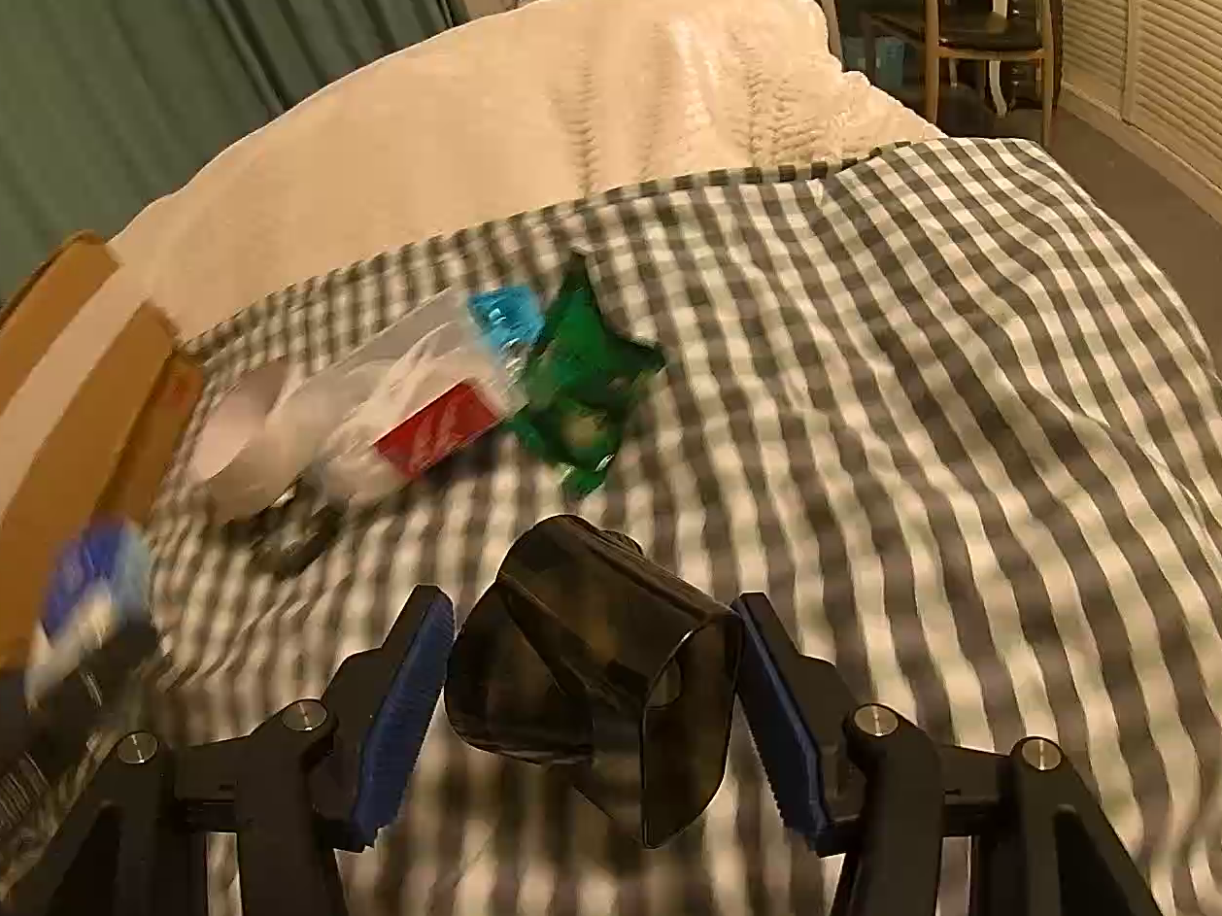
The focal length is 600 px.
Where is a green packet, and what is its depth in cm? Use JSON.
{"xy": [583, 379], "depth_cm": 22.2}
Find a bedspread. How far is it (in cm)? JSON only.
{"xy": [939, 419], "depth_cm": 18.4}
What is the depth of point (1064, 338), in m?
0.165
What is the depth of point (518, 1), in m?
1.406
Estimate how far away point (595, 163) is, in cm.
34.5
